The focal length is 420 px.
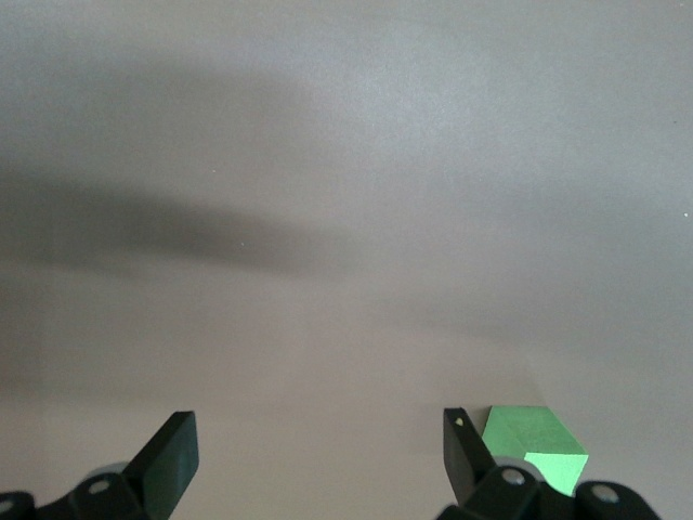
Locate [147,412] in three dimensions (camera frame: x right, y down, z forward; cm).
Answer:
(-16.7, 12.5, 34.4)

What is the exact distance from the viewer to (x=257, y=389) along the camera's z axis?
1.147 feet

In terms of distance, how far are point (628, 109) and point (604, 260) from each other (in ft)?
0.391

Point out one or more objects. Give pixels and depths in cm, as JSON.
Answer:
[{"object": "green cube", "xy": [535, 442], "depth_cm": 35.5}]

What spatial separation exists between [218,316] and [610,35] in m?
0.343

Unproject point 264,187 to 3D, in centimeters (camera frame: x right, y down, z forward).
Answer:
(-5.9, -5.1, 29.2)

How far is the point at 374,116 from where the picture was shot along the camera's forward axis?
0.284 m

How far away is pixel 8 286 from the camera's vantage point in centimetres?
29.2

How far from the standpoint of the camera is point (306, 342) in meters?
0.340

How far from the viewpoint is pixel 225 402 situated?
0.351m

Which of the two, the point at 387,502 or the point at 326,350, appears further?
the point at 387,502

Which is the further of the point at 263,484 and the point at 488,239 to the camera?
the point at 263,484

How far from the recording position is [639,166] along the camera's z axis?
1.053 ft

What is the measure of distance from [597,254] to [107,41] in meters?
0.384

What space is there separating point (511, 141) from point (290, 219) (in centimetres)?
16.9

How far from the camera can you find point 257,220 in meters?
0.299

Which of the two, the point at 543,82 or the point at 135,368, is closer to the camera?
the point at 543,82

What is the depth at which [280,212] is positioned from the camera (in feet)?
0.983
